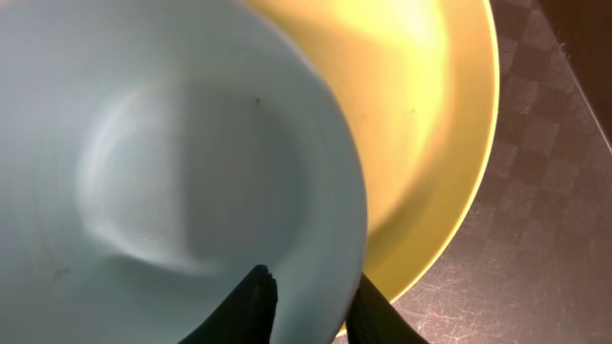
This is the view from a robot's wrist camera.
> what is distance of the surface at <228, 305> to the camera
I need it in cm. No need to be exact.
7 centimeters
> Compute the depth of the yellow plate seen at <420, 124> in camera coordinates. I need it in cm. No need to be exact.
11 centimeters
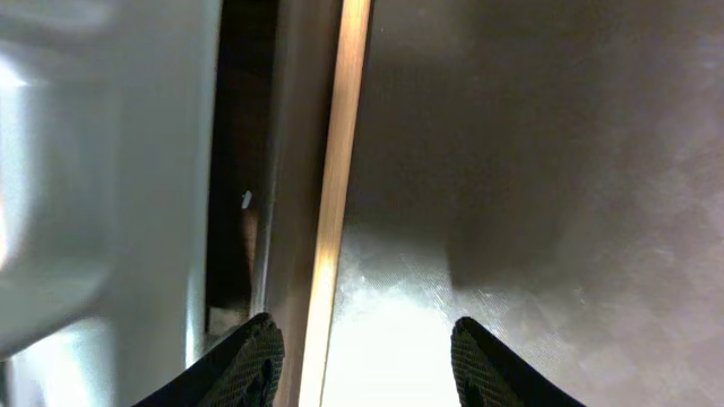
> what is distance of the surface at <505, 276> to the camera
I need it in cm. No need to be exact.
11 centimeters
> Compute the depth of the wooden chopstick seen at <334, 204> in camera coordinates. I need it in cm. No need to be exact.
11 centimeters
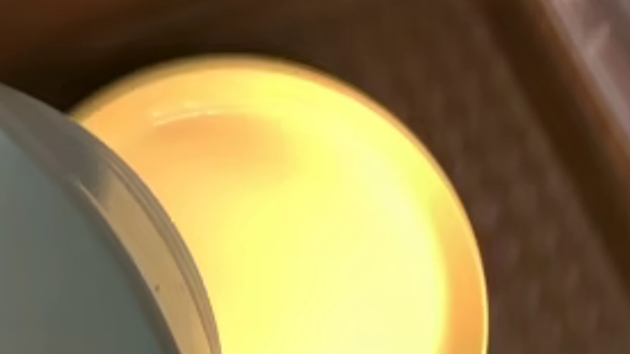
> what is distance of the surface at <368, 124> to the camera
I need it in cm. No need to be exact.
30 centimeters
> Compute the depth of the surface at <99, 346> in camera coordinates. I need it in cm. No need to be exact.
14 centimeters
